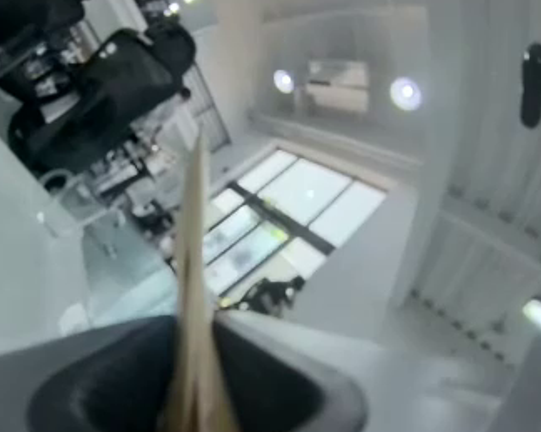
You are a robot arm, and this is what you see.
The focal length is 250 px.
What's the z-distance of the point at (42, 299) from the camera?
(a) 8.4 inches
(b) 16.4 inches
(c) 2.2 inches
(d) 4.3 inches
(a) 8.4 inches
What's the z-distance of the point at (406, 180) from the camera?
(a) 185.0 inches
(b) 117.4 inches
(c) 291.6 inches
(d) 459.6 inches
(a) 185.0 inches
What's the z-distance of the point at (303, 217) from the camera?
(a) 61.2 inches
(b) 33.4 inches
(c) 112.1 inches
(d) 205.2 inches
(d) 205.2 inches
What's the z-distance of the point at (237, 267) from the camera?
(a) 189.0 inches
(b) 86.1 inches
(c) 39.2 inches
(a) 189.0 inches
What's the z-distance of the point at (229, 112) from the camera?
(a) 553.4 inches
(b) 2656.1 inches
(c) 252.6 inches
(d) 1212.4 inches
(c) 252.6 inches
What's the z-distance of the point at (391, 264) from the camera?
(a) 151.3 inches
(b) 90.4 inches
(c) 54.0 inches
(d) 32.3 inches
(a) 151.3 inches
